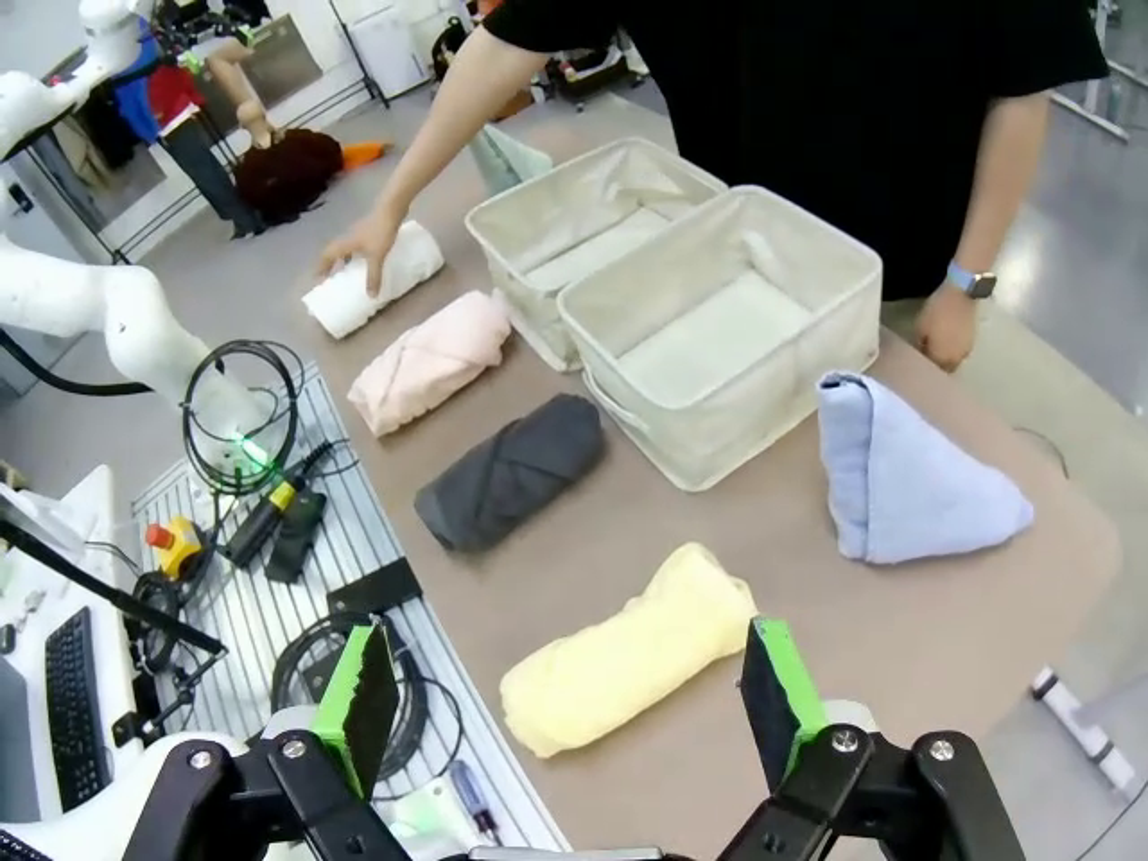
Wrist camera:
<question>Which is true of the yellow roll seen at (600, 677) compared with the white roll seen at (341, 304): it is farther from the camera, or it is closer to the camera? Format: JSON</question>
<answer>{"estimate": "closer"}</answer>
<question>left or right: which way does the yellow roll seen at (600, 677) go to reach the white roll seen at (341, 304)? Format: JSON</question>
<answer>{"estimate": "left"}</answer>
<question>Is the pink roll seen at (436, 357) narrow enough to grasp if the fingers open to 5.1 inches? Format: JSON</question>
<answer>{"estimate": true}</answer>
